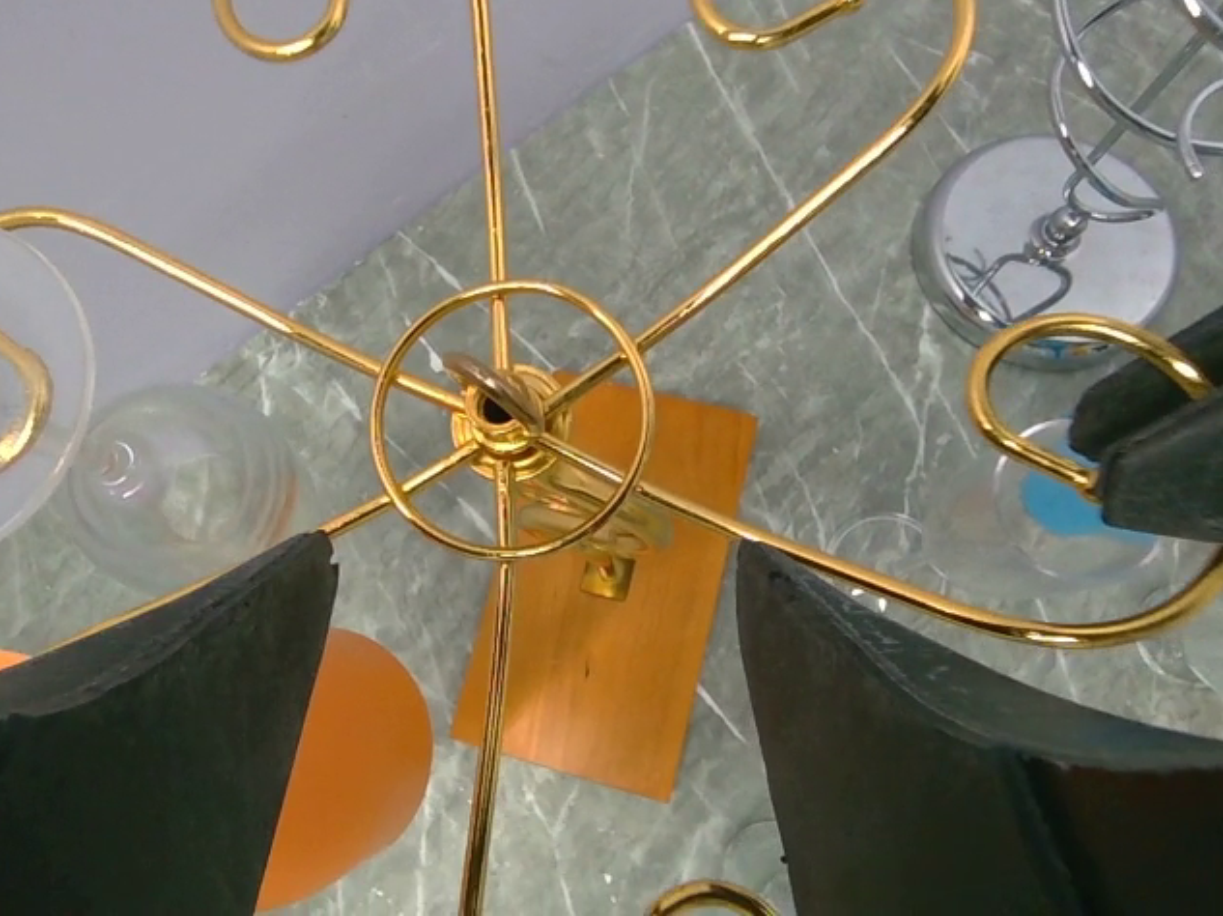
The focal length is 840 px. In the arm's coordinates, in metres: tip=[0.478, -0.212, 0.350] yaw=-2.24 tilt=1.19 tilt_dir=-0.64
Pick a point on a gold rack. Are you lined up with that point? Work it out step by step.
Gold rack: at (512, 441)
Going straight down, the gripper lands at: (595, 664)
Offset right in the image ≈ -0.005 m
Offset up in the image ≈ 0.026 m
Image right, in the arm's axes = (cos(yaw), sin(yaw)) = (cos(-2.24), sin(-2.24)) = (-0.620, -0.784)
Image up, in the arm's axes = (-sin(yaw), cos(yaw)) = (0.784, -0.620)
Move = offset right × image right + offset up × image up = -0.005 × (-0.620, -0.784) + 0.026 × (0.784, -0.620) = (0.023, -0.012) m
Target = tip + move = (0.478, -0.212) + (0.023, -0.012) = (0.501, -0.224) m
Distance to move = √(0.023² + (-0.012)²) = 0.026 m
Lined up (within 0.02 m)? 0.026 ≥ 0.02, so no
